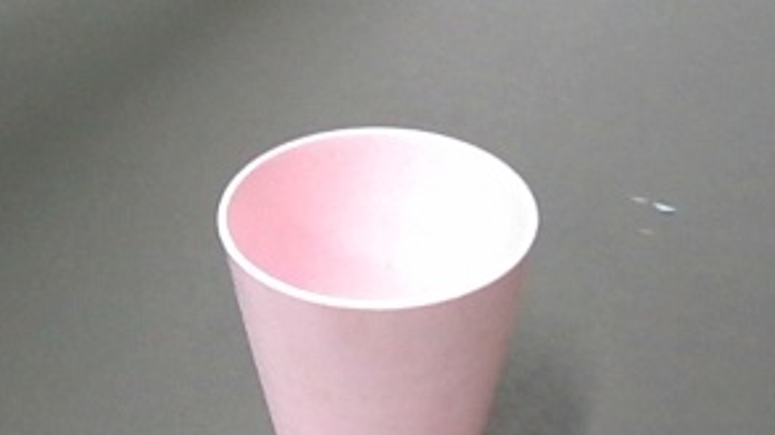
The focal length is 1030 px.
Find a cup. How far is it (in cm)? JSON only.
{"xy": [378, 243], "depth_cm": 28.7}
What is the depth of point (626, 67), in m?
0.500
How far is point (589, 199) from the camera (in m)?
0.404
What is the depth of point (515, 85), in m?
0.477
